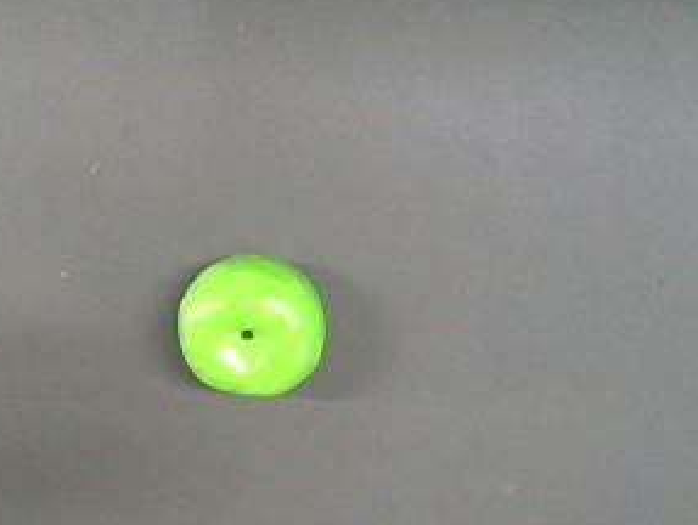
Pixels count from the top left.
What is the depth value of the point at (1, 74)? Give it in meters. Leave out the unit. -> 0.513
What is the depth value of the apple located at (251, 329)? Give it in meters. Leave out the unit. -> 0.473
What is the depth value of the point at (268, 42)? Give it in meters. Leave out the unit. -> 0.523
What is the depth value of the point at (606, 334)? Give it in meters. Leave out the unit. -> 0.561
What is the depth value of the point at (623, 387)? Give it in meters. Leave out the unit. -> 0.566
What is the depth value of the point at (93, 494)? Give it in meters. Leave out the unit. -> 0.551
